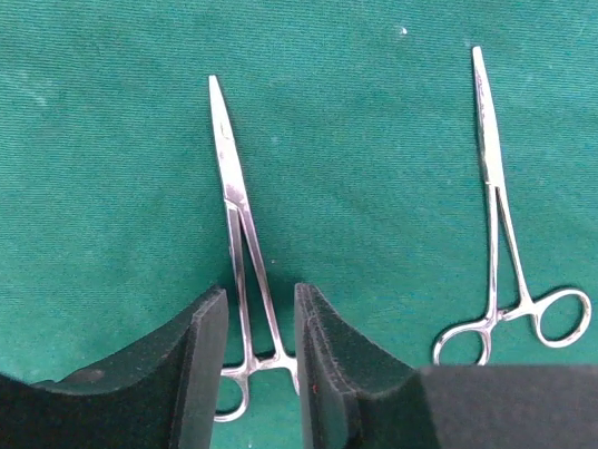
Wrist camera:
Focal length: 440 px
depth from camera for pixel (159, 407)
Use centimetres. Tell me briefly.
The distance from the camera to pixel (159, 407) is 6 centimetres.
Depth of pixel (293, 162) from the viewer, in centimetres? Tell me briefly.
The estimated depth of pixel (293, 162) from the camera is 13 centimetres.
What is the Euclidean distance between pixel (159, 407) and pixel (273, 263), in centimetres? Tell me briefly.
From pixel (159, 407) to pixel (273, 263) it is 9 centimetres.
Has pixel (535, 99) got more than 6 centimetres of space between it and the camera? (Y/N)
Y
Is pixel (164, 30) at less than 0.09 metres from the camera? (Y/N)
N
